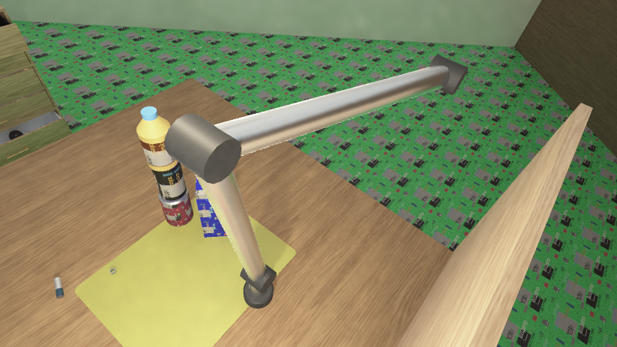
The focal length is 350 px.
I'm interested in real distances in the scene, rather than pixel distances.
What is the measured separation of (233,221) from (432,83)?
0.398 m

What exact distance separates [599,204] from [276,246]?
2278 millimetres

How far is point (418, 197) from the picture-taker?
6.799ft

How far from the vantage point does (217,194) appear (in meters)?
0.425

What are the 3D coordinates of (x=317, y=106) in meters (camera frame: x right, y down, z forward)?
(0.011, -0.087, 0.450)

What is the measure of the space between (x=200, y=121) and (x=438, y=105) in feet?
8.662

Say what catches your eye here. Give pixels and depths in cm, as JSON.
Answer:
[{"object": "battery", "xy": [58, 288], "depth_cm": 80.9}, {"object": "can", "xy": [178, 210], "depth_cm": 90.5}, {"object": "bottle", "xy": [154, 139], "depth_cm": 71.7}]

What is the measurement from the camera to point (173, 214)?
2.999 feet

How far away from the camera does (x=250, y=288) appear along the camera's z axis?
2.648 feet

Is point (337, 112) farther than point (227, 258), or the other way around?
point (227, 258)

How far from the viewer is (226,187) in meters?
0.423

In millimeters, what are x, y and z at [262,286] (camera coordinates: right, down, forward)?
(-98, 242, 747)

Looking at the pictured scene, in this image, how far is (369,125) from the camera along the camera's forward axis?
2460 mm

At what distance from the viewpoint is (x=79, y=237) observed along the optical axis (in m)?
0.912

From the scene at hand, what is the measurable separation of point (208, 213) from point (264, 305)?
26.0 centimetres

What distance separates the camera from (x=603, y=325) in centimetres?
167.2

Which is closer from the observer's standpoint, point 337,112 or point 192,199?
point 337,112
